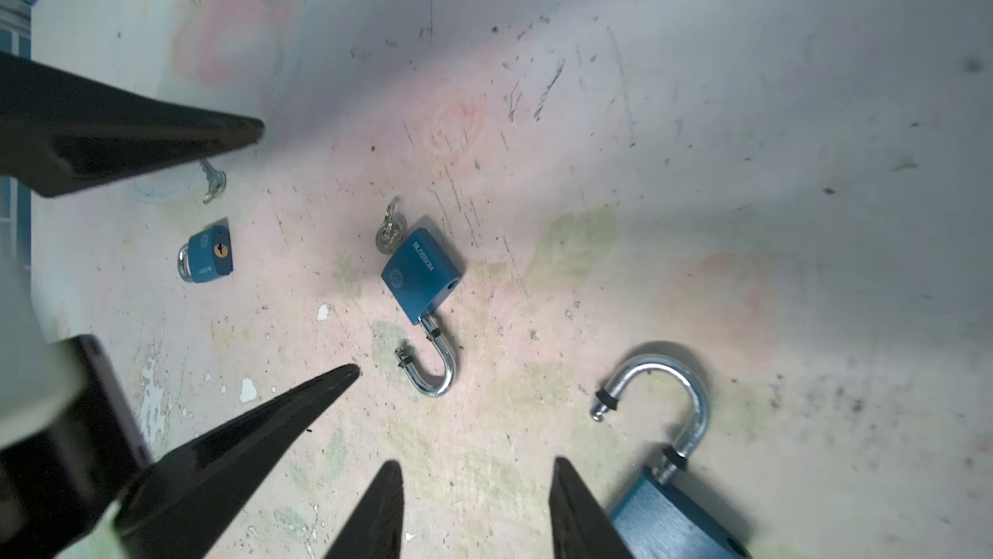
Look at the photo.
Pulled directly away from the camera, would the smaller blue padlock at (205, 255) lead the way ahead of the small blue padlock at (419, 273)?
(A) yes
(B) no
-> (A) yes
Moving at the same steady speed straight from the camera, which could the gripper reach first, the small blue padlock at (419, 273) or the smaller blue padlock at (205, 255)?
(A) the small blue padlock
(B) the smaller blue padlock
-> (A) the small blue padlock
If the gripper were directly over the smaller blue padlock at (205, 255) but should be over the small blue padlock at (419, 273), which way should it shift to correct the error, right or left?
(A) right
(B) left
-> (A) right
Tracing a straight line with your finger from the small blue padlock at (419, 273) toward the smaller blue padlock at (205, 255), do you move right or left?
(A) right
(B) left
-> (B) left
